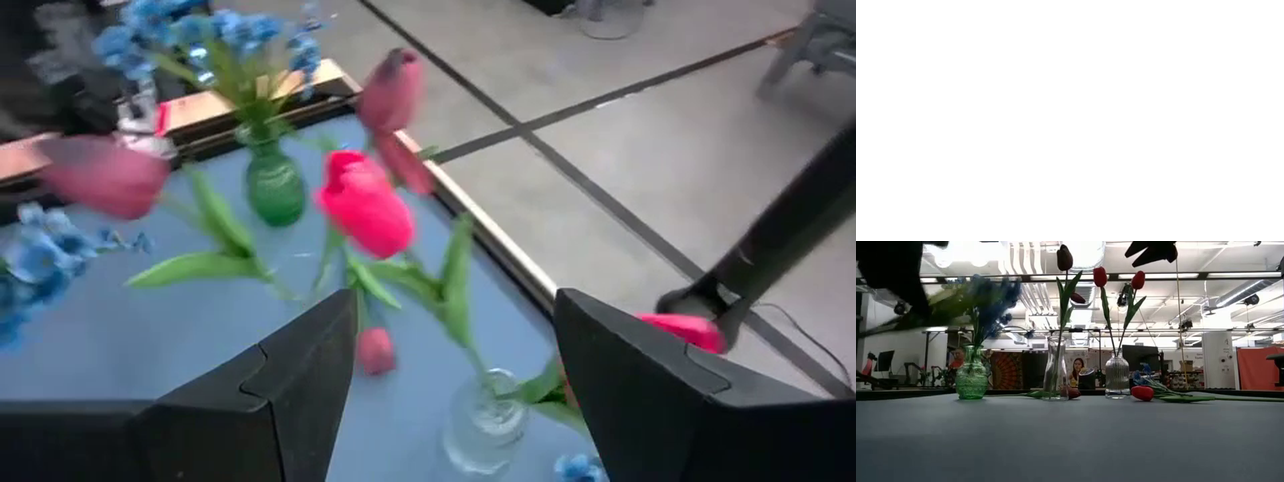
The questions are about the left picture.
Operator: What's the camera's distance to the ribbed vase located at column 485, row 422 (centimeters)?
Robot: 31.7
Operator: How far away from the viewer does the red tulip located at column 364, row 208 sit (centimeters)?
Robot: 15.8
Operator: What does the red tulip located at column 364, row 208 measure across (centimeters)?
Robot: 2.6
